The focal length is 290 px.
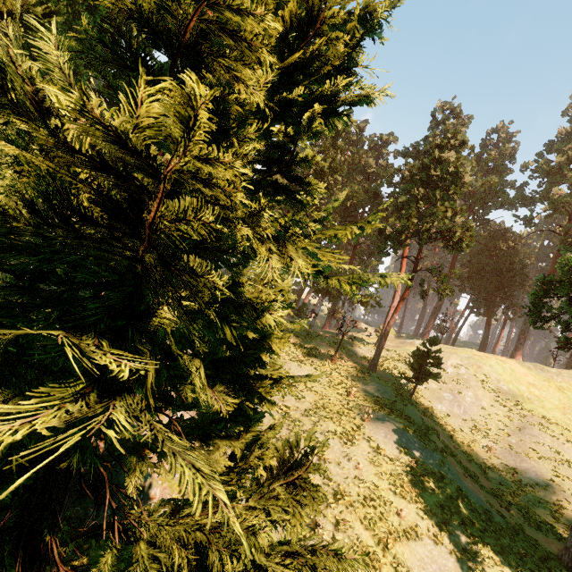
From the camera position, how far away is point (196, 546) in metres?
4.13

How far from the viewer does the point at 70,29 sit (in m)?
16.9

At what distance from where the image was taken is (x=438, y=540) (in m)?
11.9

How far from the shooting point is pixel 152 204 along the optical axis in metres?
1.25

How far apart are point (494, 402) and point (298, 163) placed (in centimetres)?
3612

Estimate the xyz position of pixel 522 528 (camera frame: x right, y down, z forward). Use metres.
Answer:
(13.06, 13.40, 15.80)

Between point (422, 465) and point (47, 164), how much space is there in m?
19.3

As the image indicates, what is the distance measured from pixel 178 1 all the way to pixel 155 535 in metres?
6.00

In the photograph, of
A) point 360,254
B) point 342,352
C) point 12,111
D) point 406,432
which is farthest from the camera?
point 360,254

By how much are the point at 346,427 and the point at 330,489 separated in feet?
13.4

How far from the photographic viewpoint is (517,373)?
34375mm

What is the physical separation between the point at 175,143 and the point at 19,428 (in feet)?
4.23

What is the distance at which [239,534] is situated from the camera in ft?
3.34

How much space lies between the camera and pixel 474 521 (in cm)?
1354

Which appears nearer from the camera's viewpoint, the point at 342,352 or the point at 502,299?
the point at 342,352

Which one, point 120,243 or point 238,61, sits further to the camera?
point 238,61

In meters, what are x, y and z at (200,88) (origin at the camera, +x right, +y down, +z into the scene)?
(-0.30, -0.69, 1.00)

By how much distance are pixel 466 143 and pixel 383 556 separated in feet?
102

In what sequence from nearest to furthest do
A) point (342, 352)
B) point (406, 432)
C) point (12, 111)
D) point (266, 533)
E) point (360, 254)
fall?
point (12, 111)
point (266, 533)
point (406, 432)
point (342, 352)
point (360, 254)

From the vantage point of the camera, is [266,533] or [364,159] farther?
[364,159]

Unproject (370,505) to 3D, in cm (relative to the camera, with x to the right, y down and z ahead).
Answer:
(363, 944, 1230)

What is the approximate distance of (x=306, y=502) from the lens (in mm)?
4715

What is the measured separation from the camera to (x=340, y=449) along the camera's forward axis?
49.1 feet
